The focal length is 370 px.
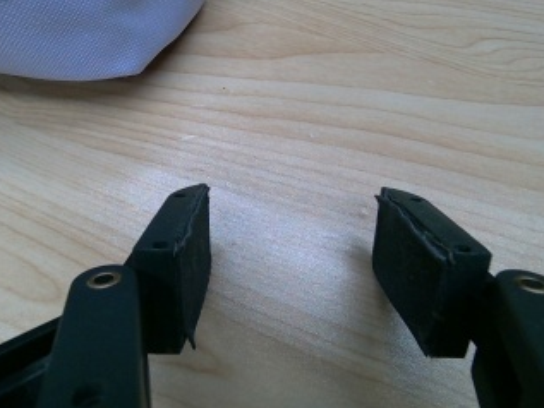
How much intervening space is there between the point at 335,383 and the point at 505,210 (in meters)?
0.077

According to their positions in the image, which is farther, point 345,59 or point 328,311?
point 345,59

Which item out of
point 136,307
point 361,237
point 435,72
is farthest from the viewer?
point 435,72

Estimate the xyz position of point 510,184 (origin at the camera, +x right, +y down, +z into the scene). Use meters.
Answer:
(0.079, -0.006, 0.124)

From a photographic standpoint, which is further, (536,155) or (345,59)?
(345,59)

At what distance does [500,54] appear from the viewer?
15.7 cm

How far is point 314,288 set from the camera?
0.344 ft

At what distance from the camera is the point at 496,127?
0.448 ft

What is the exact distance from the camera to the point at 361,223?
11.5 centimetres

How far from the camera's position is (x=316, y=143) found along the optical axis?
0.428ft

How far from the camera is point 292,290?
10.4 centimetres

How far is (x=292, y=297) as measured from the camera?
104 mm

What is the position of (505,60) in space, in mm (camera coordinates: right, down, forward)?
(96, -59, 155)

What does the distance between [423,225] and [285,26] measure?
4.79 inches

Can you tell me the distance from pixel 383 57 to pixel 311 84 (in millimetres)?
35

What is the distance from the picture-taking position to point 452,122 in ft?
0.450

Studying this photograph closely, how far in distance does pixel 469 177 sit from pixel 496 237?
0.022 meters
